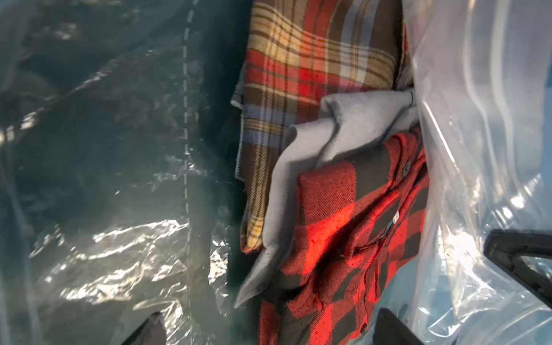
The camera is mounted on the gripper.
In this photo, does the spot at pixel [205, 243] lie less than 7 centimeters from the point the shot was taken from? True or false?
False.
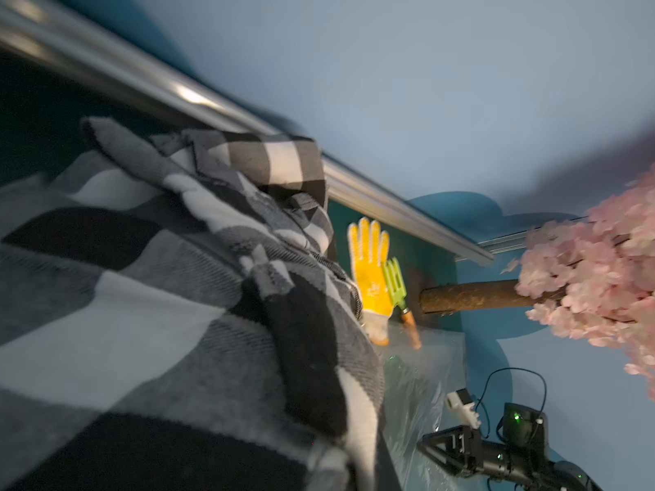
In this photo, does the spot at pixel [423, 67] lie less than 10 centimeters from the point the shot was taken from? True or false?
False.
